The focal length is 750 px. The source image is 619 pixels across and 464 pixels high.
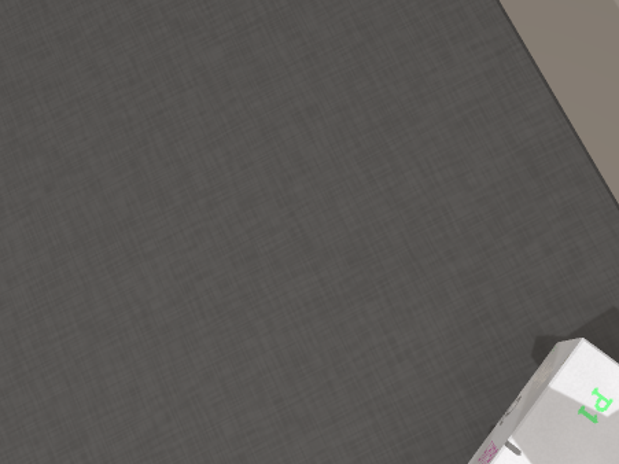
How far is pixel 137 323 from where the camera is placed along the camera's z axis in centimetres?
31.4

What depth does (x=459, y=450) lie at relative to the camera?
28.3 cm

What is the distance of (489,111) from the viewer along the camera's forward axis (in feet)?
1.00

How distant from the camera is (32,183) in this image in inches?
13.12

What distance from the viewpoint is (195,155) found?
323 millimetres

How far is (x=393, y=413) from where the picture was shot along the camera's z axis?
290 millimetres

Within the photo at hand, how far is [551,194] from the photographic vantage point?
294mm

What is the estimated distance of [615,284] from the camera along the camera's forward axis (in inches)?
11.17
